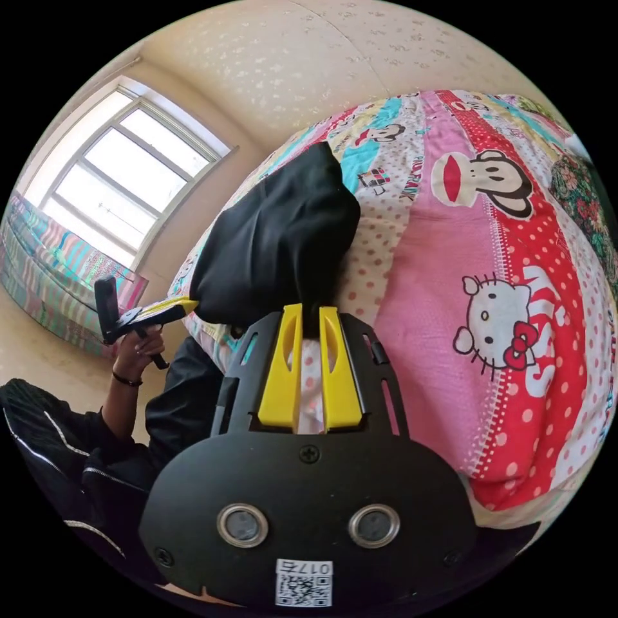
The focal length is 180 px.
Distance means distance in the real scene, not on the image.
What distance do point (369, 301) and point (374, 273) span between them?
32 millimetres

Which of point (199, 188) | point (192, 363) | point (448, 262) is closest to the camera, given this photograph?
point (448, 262)

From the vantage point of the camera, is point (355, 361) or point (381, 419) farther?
point (355, 361)

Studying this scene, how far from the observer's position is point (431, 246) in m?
0.142

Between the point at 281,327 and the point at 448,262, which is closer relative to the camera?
the point at 281,327

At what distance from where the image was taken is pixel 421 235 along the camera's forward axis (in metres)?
0.155

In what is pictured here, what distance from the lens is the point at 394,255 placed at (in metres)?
0.162

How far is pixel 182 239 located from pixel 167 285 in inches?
13.66

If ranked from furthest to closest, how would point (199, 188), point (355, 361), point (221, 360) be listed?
point (199, 188)
point (221, 360)
point (355, 361)

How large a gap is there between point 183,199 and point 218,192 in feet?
0.940

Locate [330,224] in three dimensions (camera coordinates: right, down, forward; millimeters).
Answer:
(18, -78, 143)

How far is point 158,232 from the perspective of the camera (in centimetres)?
90.9

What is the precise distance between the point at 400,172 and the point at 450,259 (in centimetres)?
21.7

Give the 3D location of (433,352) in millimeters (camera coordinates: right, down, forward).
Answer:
(81, 24, 100)

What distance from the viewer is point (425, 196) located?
17.7 centimetres

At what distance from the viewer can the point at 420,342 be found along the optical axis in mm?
110

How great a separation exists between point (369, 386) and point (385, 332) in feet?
0.238

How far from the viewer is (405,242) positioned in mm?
161

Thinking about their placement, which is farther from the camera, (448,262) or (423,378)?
(448,262)

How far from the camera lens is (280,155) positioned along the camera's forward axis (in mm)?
794

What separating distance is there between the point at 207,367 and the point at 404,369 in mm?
416

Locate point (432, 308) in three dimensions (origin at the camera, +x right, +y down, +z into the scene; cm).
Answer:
(9.1, -0.5, 11.5)

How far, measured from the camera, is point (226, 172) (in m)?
1.106
